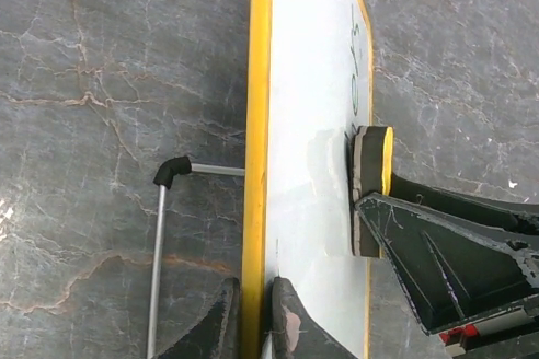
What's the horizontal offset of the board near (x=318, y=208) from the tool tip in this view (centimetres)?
It's 2.6 cm right.
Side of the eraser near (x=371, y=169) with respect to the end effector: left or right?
The eraser near (x=371, y=169)? right.
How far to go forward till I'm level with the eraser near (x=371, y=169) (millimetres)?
About 105 mm, forward only.
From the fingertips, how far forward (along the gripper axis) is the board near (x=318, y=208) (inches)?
Looks like 2.1 in.
